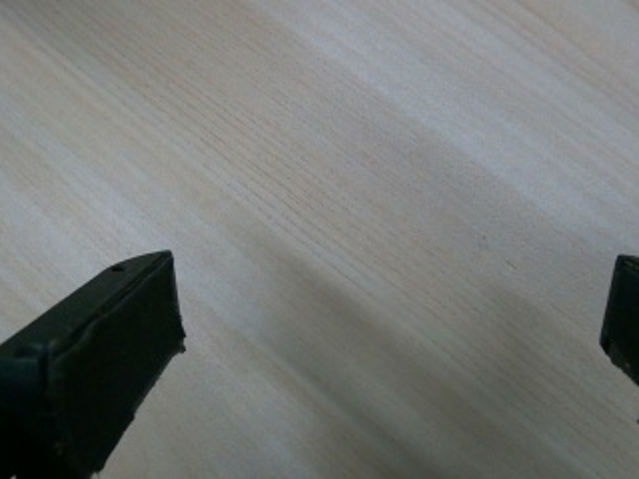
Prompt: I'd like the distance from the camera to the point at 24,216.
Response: about 141 mm

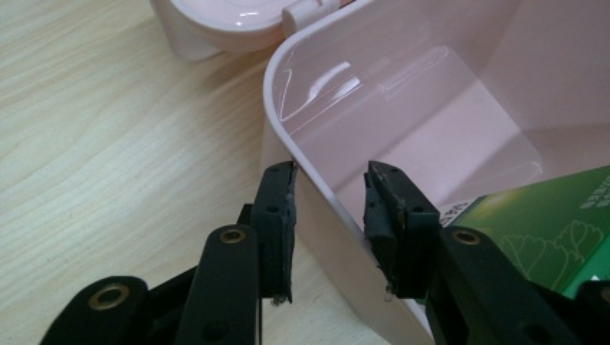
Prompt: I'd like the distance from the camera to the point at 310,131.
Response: about 232 mm

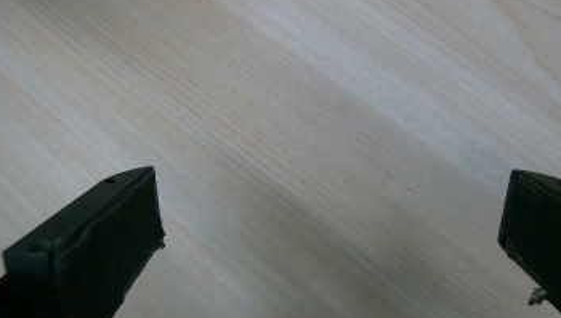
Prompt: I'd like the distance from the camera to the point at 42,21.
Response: about 158 mm

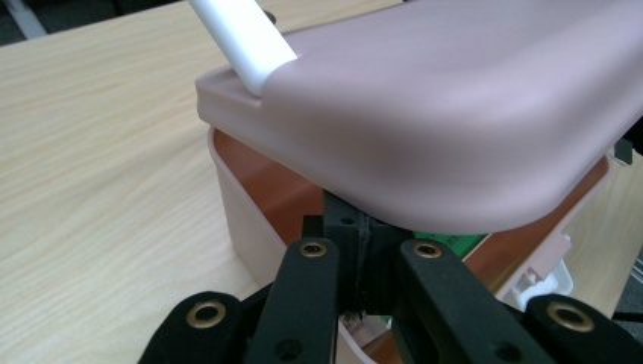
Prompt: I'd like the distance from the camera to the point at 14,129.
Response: about 297 mm

